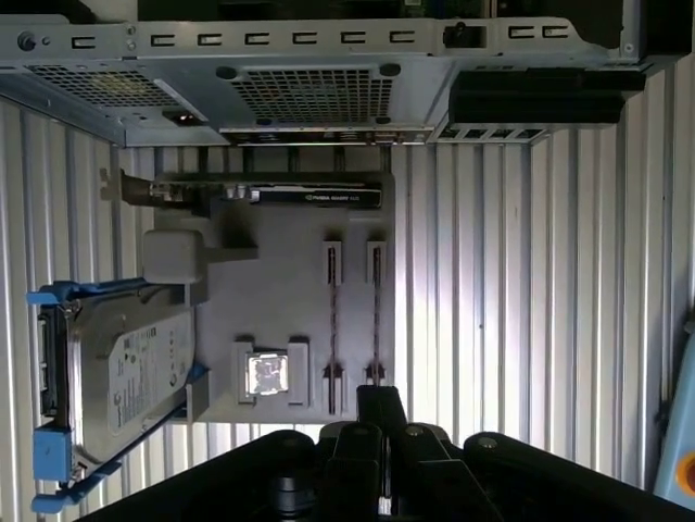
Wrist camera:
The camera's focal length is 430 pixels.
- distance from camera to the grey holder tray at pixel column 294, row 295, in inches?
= 14.3
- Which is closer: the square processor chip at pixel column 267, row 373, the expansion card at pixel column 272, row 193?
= expansion card
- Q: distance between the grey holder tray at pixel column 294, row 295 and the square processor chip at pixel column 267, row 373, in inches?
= 2.7
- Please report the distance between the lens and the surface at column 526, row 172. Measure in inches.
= 14.2
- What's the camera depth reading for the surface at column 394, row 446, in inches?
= 4.4
